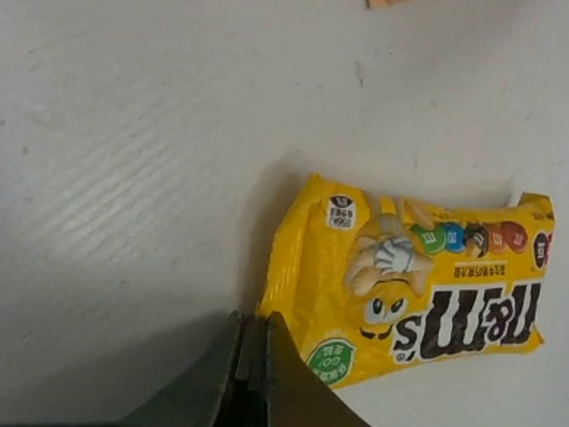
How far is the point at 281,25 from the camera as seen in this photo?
0.150m

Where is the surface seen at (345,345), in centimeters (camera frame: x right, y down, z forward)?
(1.7, 3.7, 15.7)

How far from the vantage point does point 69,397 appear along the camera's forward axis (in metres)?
0.125

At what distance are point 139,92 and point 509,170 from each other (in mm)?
155

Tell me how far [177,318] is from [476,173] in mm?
126

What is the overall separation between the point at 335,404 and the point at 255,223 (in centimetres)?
7.2

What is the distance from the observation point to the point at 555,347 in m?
0.269

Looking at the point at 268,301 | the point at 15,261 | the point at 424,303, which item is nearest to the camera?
the point at 15,261

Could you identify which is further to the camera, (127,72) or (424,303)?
(424,303)

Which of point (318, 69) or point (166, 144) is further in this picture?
point (318, 69)

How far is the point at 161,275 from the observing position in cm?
13.6

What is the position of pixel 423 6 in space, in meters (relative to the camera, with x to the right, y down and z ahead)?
(0.043, -0.064, 0.182)

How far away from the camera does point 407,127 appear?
184 millimetres

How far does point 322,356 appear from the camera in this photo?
0.503 ft

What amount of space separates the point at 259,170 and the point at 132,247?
3.9 centimetres

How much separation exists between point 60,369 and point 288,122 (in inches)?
3.29

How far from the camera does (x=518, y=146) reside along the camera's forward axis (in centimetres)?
22.6

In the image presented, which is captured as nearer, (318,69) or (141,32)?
(141,32)

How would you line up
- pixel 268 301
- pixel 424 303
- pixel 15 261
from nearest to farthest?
1. pixel 15 261
2. pixel 268 301
3. pixel 424 303

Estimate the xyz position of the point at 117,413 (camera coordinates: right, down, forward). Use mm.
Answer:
(-40, 48, 132)

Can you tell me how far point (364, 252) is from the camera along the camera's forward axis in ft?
0.505

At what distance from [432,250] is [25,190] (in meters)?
0.110

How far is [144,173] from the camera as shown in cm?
13.0
